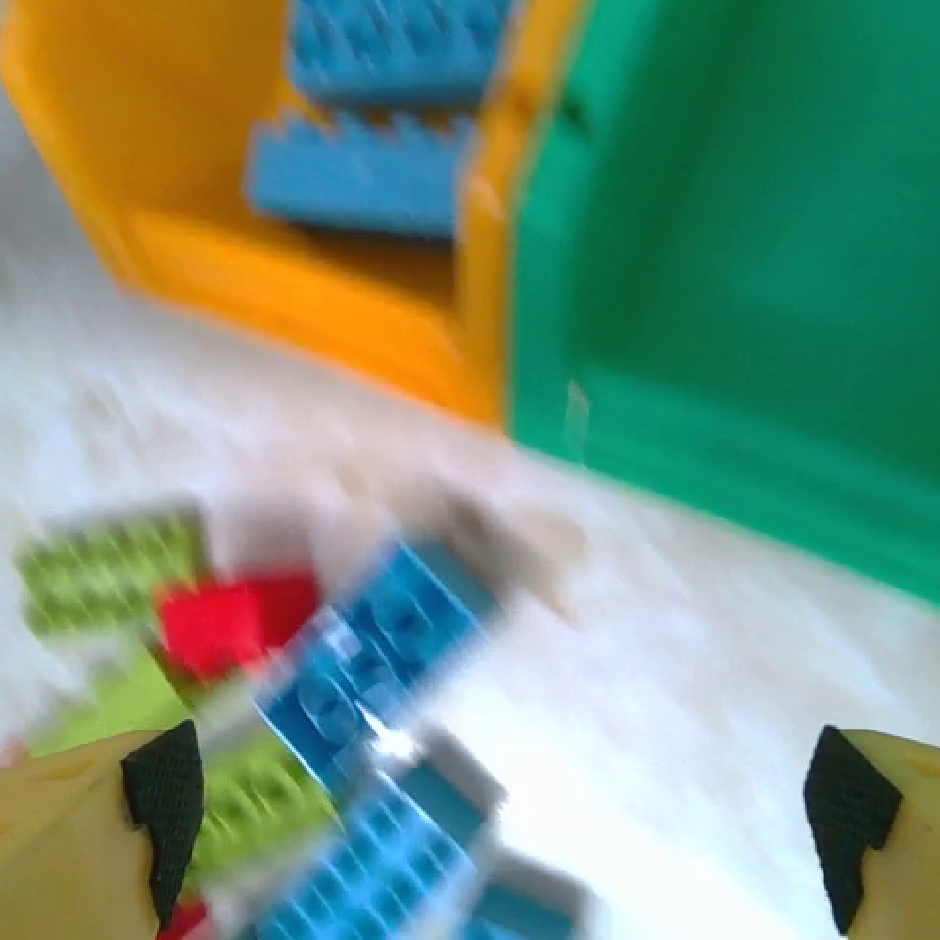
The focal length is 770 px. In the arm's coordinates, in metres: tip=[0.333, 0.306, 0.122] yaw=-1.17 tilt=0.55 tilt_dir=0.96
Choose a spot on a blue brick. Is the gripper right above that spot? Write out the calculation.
Blue brick: pixel (388, 627)
Where the gripper would land: (631, 619)
Error right in the picture ≈ -0.059 m
Error up in the picture ≈ -0.002 m
Picture right, in the arm's axes = (cos(yaw), sin(yaw)) = (cos(-1.17), sin(-1.17)) = (0.390, -0.921)
Picture up, in the arm's axes = (-sin(yaw), cos(yaw)) = (0.921, 0.390)
Move = error right × picture right + error up × picture up = -0.059 × (0.390, -0.921) + (-0.002) × (0.921, 0.390) = (-0.025, 0.054) m
Target = tip + move = (0.333, 0.306) + (-0.025, 0.054) = (0.308, 0.360) m
Length of the move = √((-0.025)² + 0.054²) = 0.060 m
Lined up (within 0.02 m)? 0.060 ≥ 0.02, so no
